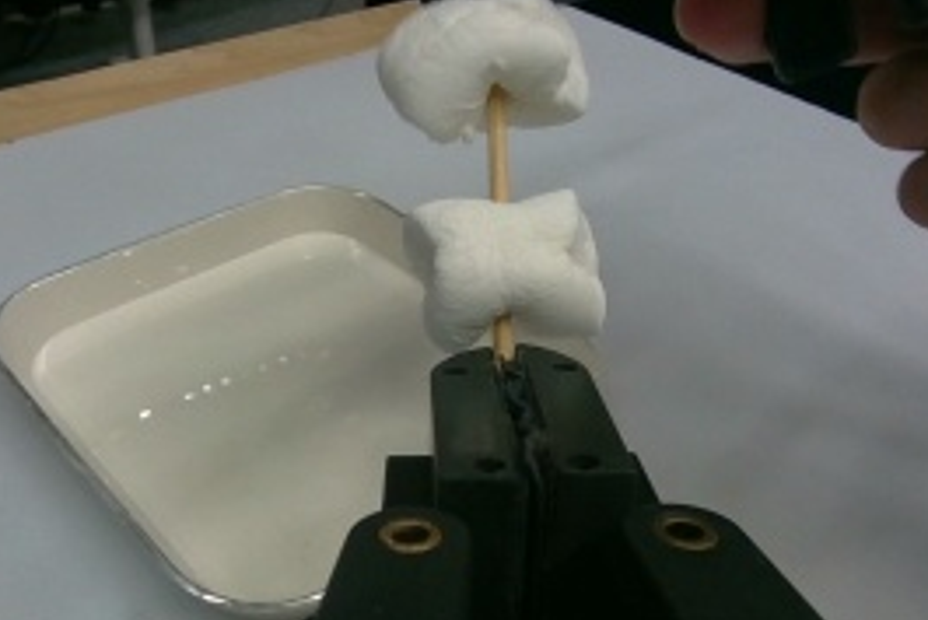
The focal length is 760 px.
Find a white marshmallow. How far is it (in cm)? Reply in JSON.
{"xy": [485, 40], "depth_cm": 9.8}
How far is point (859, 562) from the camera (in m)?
0.22
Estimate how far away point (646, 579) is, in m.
0.07
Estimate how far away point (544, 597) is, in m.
0.08
